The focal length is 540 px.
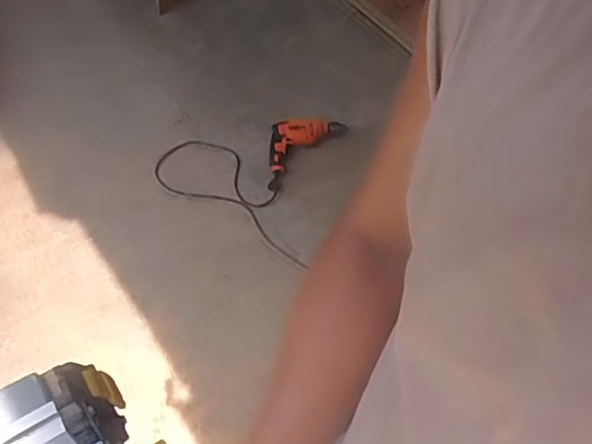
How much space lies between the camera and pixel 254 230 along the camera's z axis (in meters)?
1.55

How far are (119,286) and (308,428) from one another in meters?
1.18

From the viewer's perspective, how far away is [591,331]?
175mm

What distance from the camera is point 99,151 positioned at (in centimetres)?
169.4

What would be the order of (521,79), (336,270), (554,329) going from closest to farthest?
(554,329)
(521,79)
(336,270)

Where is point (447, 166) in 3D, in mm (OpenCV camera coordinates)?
(69, -25, 245)

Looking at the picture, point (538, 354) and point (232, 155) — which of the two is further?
point (232, 155)

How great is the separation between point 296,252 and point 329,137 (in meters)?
0.43

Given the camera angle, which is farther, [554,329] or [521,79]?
[521,79]

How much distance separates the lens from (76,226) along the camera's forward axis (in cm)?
161.0

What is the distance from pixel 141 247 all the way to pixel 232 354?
42.4 cm

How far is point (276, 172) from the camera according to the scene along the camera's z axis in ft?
5.48

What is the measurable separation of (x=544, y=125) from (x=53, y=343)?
1.51 metres

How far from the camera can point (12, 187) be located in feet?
5.45

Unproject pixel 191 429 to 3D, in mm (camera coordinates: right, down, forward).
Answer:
(-257, 509, 1322)

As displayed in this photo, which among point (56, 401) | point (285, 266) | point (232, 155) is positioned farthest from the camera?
point (232, 155)

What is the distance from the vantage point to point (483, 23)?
0.779ft

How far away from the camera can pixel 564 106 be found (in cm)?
19.3

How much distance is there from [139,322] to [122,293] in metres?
0.10

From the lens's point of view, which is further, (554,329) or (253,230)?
(253,230)

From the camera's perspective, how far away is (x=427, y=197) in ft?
0.87

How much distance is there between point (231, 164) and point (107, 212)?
1.322ft

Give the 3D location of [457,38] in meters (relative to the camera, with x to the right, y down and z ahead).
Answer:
(0.076, -0.086, 0.252)
